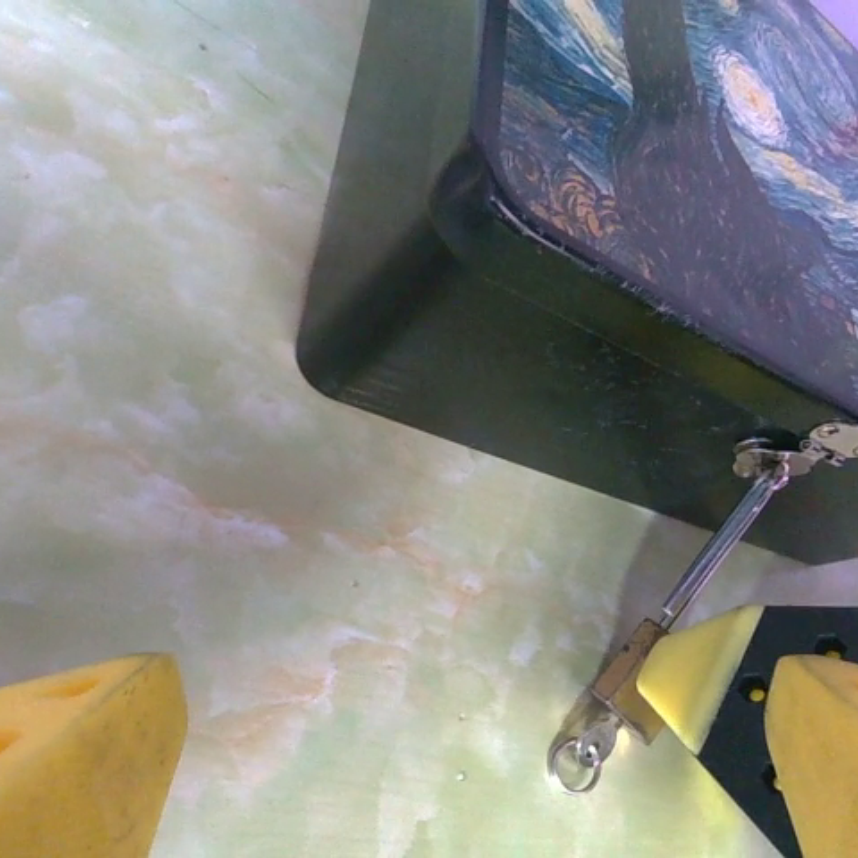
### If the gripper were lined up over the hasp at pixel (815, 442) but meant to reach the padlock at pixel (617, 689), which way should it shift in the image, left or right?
Left

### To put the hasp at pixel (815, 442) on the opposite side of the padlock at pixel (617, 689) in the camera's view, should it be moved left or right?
Left

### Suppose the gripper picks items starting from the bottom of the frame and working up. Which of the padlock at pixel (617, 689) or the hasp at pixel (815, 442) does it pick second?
The hasp

